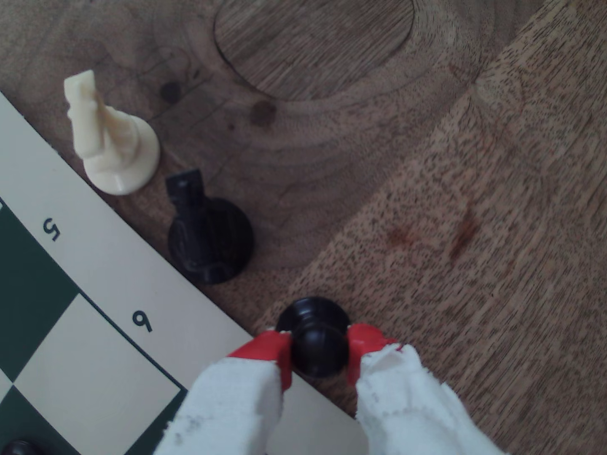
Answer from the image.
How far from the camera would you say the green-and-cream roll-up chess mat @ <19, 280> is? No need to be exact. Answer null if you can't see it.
Roughly 12 centimeters.
